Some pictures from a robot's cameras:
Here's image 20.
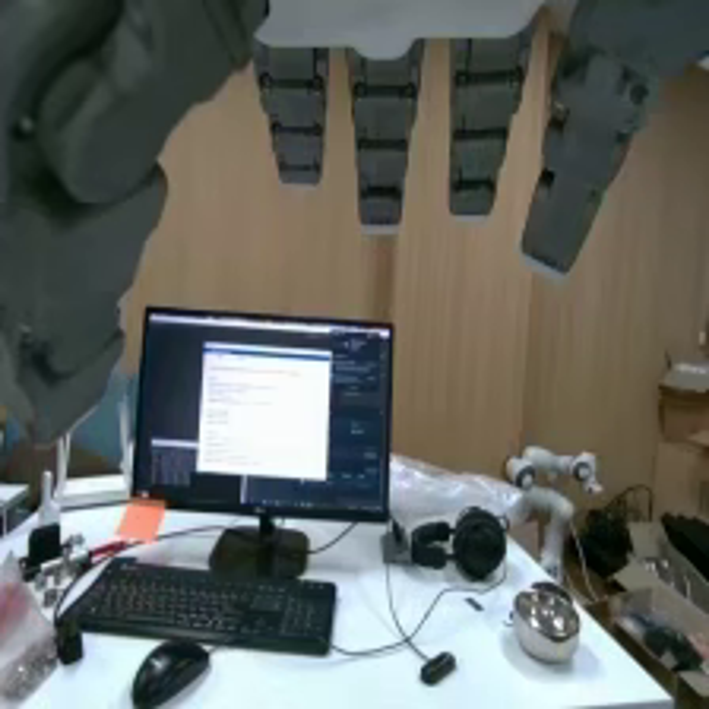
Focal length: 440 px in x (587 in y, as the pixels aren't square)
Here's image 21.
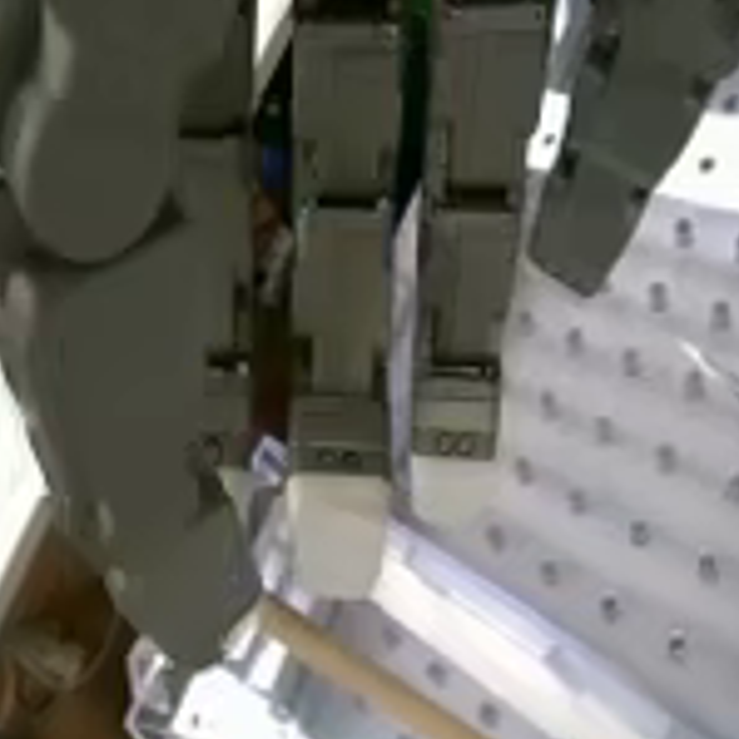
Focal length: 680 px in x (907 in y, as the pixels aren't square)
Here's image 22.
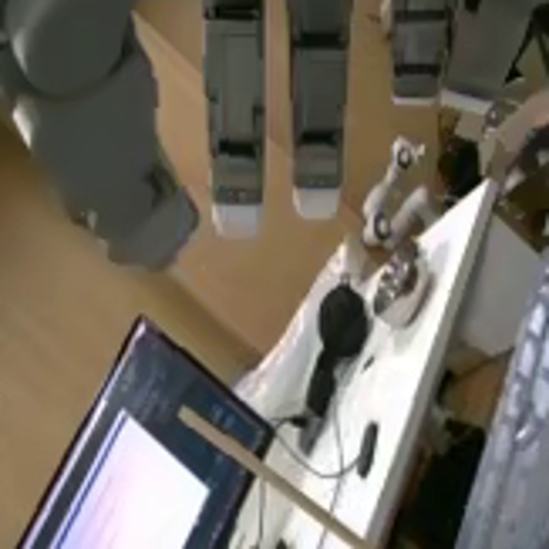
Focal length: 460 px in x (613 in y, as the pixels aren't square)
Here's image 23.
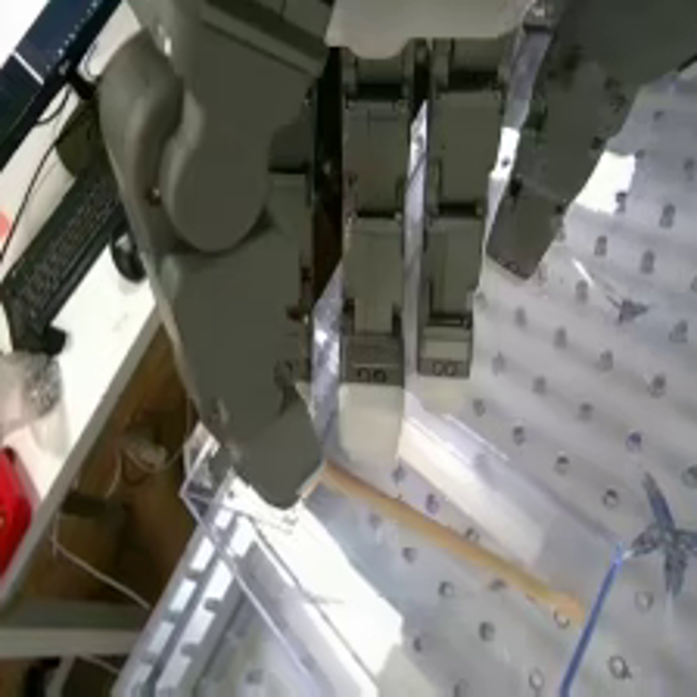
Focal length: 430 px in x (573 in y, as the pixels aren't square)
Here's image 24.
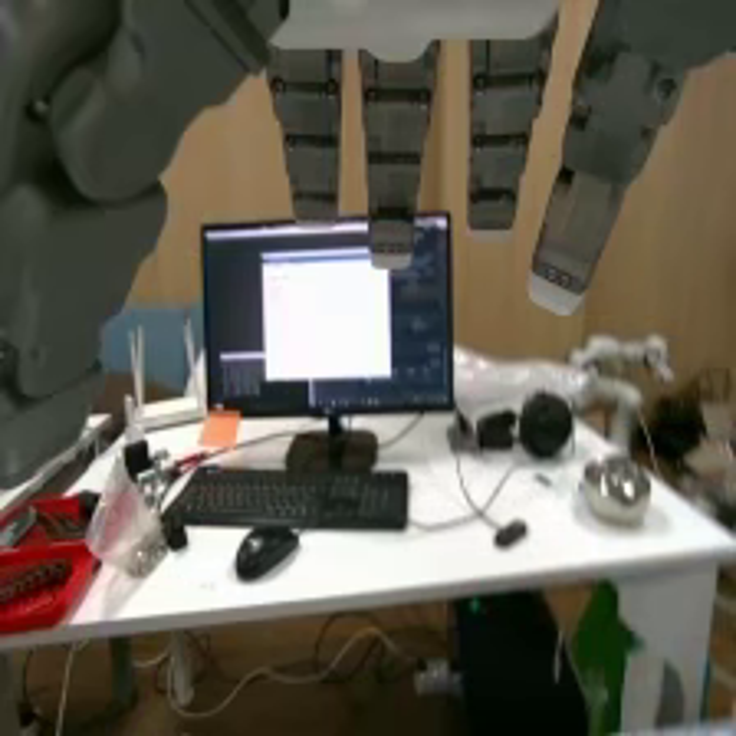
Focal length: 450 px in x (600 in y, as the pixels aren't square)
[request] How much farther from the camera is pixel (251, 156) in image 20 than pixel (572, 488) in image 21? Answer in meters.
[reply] 2.172
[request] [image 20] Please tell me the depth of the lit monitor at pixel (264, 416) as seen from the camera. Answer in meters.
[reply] 0.926
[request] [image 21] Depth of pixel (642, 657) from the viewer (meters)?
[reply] 0.289
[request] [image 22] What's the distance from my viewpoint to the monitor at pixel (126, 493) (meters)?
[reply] 0.886
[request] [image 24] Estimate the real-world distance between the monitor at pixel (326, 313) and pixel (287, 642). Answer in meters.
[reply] 1.057
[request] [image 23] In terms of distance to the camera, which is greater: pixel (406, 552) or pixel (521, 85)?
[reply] pixel (521, 85)
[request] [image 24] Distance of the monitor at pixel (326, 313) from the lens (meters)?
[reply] 0.973
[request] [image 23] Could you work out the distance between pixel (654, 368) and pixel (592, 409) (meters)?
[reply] 0.039
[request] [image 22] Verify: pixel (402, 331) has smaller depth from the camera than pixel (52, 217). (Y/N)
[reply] Y
